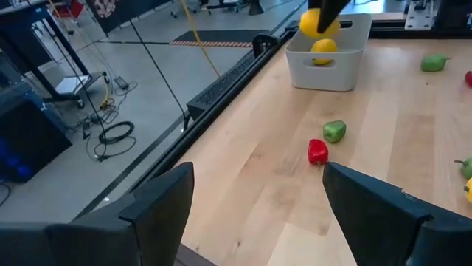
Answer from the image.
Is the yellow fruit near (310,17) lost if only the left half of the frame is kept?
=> Yes.
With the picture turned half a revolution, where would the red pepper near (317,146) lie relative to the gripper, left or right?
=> Left.
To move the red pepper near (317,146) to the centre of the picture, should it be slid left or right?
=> Left.
